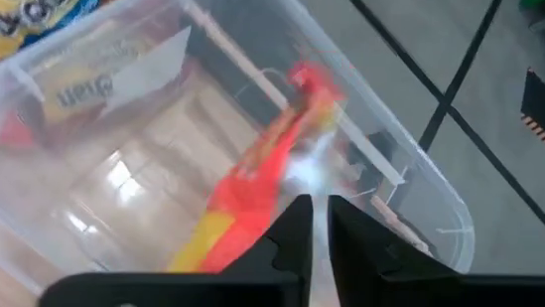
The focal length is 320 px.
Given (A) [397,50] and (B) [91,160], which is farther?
(A) [397,50]

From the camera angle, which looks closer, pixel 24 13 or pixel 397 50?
pixel 24 13

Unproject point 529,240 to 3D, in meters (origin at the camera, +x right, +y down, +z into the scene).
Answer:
(1.731, 0.589, 2.043)

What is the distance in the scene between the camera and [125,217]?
262 millimetres

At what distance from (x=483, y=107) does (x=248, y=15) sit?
2.541 meters

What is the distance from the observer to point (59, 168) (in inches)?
9.93

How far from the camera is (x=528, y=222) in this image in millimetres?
2093

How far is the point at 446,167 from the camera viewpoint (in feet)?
6.100

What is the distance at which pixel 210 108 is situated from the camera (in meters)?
0.297

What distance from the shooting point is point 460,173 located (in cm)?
190.7

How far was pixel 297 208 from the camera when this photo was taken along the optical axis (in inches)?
3.63

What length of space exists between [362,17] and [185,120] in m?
1.928

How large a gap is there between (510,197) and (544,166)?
652mm

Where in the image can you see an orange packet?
(266, 171)

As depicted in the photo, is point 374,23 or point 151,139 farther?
point 374,23

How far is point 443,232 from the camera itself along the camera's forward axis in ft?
0.801

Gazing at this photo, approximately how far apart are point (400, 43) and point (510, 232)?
4.655 ft

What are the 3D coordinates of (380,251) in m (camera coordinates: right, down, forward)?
(0.023, 0.021, 0.066)
